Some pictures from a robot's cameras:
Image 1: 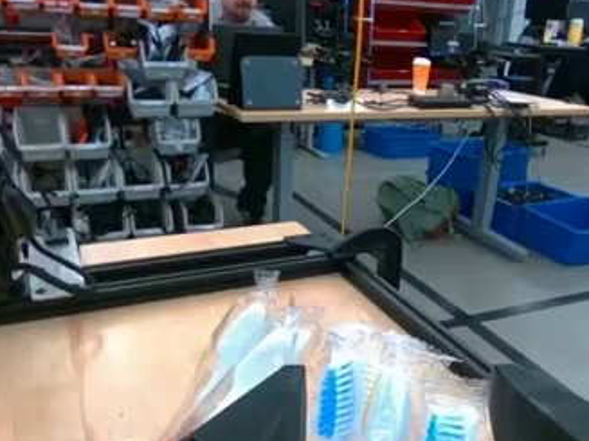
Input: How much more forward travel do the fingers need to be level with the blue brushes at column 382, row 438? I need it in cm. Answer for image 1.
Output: 7.1 cm.
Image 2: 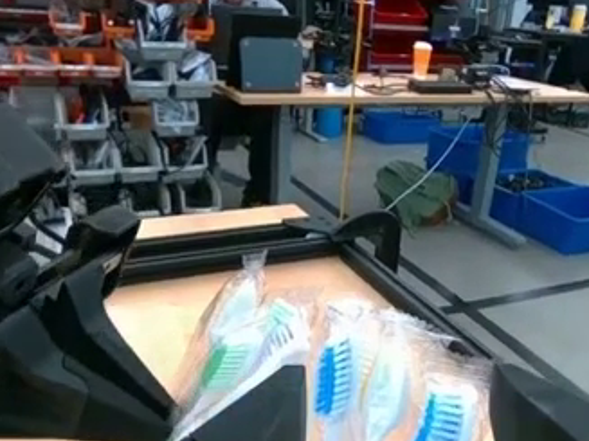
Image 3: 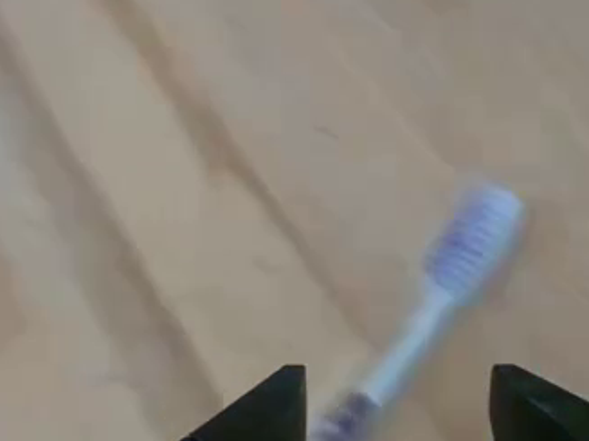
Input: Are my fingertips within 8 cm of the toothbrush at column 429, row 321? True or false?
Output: true
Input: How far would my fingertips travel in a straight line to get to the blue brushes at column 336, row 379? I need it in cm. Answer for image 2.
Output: Something like 8.7 cm.
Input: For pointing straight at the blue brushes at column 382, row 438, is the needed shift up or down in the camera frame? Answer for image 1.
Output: Go down.
